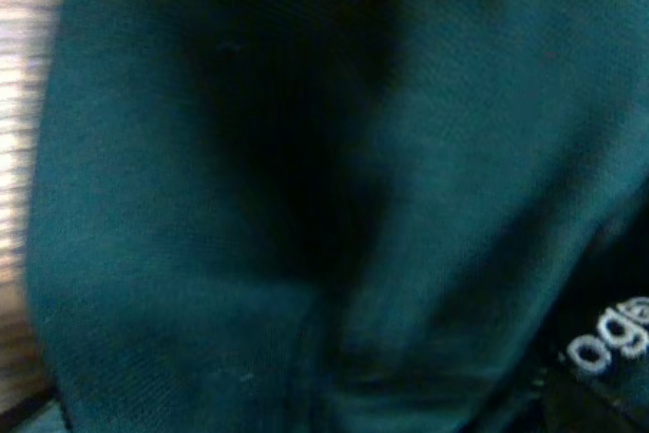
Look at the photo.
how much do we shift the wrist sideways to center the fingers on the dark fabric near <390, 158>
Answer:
right by 0.4 inches
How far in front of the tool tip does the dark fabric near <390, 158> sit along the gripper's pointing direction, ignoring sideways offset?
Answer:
approx. 0.3 inches
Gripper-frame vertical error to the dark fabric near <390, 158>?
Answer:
up by 1.8 inches
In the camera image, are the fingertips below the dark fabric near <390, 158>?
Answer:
yes
